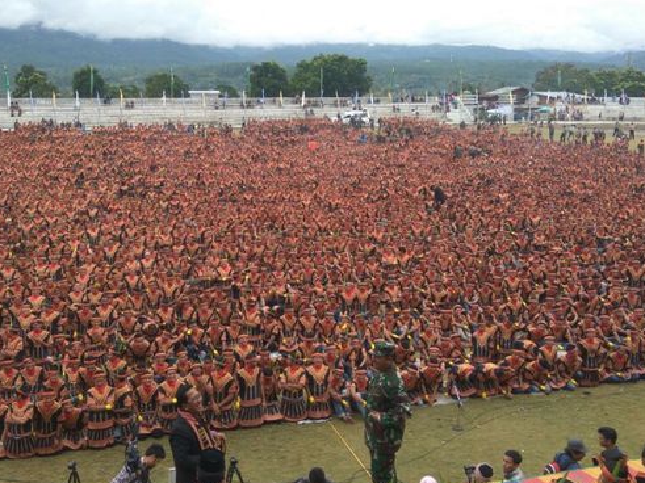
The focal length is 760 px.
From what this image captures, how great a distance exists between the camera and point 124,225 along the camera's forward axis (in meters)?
20.9

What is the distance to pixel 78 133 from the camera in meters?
37.6

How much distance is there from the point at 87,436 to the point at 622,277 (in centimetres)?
1265

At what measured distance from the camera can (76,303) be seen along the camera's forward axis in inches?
568

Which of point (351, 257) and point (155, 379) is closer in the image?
point (155, 379)

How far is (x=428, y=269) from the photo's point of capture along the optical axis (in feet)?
56.9

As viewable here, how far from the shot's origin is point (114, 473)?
972cm

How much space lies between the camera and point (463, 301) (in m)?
16.1

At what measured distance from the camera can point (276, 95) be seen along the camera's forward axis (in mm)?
77616

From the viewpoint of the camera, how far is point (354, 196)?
2604 cm

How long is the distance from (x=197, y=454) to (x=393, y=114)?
5391 centimetres

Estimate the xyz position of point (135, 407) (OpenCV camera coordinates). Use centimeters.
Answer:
(-266, 237, 1073)

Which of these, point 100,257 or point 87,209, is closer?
point 100,257

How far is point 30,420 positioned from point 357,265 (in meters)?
8.91

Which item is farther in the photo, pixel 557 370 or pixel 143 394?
pixel 557 370

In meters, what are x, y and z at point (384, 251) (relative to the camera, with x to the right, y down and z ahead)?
(1.49, 0.24, 18.69)

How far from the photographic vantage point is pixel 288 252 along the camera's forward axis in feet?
60.2

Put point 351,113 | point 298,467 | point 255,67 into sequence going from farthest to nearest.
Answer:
1. point 255,67
2. point 351,113
3. point 298,467

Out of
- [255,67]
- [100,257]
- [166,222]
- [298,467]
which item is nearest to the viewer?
[298,467]

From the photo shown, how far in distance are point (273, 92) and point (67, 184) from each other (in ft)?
173

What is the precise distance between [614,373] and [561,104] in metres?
56.6

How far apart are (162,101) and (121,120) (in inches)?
222

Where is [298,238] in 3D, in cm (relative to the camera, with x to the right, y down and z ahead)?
(-63, -9, 1985)
